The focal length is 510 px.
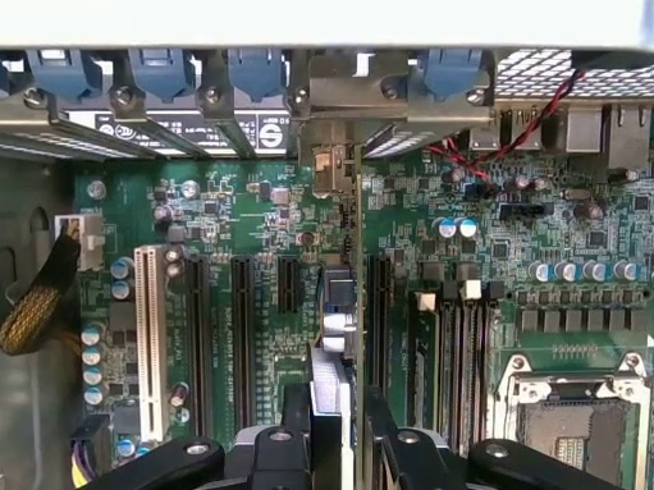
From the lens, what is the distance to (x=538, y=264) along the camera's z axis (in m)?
0.232

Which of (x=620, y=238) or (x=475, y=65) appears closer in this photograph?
(x=475, y=65)

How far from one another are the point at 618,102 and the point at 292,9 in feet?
0.585

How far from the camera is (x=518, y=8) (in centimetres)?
7.7

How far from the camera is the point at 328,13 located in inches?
2.91

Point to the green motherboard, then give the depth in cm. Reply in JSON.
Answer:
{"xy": [233, 209], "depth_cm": 22.5}

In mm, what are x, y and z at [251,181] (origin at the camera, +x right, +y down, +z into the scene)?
(-34, -29, 224)

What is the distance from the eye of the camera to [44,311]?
0.156 m

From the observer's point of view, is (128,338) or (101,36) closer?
(101,36)

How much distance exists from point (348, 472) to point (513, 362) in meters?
0.140

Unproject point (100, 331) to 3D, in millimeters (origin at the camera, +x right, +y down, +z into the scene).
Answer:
(-102, 39, 221)

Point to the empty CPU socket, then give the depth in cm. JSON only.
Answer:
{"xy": [572, 426], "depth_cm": 24.5}

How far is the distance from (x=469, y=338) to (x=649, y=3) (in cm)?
17.9

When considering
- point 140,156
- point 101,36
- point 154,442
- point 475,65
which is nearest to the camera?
point 101,36

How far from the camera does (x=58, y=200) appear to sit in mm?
217

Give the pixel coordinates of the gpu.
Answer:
[335,312]

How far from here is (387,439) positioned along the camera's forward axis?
10.9cm

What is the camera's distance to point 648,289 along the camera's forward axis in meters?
0.245

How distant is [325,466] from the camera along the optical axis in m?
0.125

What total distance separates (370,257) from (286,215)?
0.042 metres
